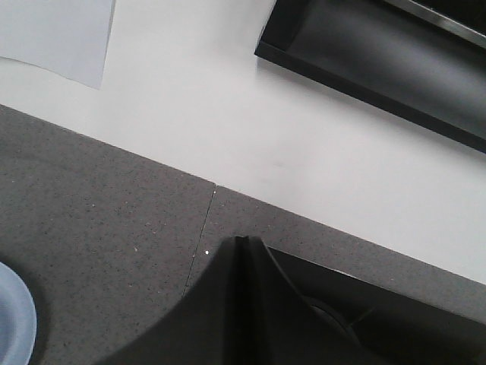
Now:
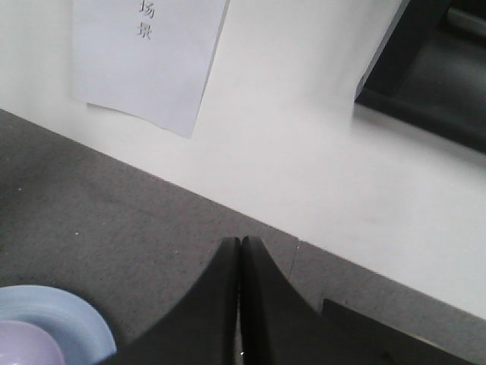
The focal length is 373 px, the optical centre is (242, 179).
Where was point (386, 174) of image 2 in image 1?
[288, 122]
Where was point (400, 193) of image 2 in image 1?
[301, 139]
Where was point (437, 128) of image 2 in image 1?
[326, 81]
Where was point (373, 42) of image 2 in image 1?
out of view
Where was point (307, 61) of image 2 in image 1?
[209, 12]
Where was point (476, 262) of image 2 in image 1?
[365, 195]
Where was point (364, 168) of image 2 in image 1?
[269, 117]
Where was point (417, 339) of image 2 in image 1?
[315, 262]
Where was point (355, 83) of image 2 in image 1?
[257, 33]
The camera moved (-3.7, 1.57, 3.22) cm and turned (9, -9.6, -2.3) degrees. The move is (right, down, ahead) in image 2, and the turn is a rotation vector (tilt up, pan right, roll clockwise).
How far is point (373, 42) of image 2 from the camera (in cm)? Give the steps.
Same point in image 1: out of view, so can't triangulate
Depth ≈ 47.0 cm
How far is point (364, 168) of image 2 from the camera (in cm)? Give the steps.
Same point in image 1: (269, 117)
Lens distortion: small
With the camera's turn undone = (269, 117) rotated by (-9, 9.6, 2.3) degrees = (334, 178)
Parallax in x = 334 - 364 = -30 px
Pixels from centre = 334 - 242 = 92 px
Depth = (focal length * move right - pixels from centre * move ahead) / parallax = (373 * (-3.7) - 92 * 3.22) / (-30) = (-1380.1 - 296.24) / (-30) = -1676.34 / (-30) = 55.9 cm
